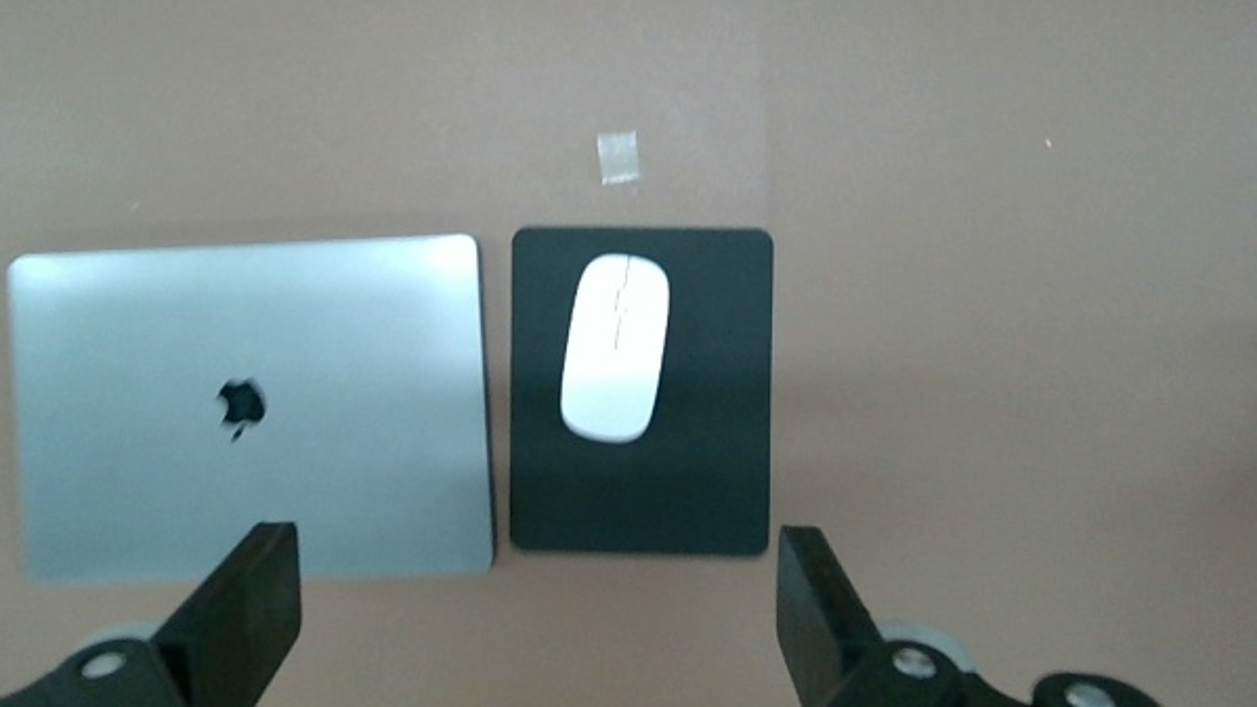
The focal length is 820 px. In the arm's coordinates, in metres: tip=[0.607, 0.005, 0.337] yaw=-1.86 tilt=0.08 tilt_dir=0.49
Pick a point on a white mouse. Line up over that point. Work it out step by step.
White mouse: pixel (620, 311)
Going straight down, the gripper lands at: (608, 319)
Gap right in the image ≈ 0.007 m
Gap up in the image ≈ 0.005 m
Image right, in the arm's axes = (cos(yaw), sin(yaw)) = (cos(-1.86), sin(-1.86)) = (-0.285, -0.958)
Image up, in the arm's axes = (-sin(yaw), cos(yaw)) = (0.958, -0.285)
Move = gap right · image right + gap up · image up = 0.007 · (-0.285, -0.958) + 0.005 · (0.958, -0.285) = (0.003, -0.008) m
New position = tip + move = (0.607, 0.005) + (0.003, -0.008) = (0.610, -0.003) m
Distance to move = √(0.003² + (-0.008)²) = 0.009 m
Lined up before the move (within 0.02 m)? 0.009 < 0.02, so yes
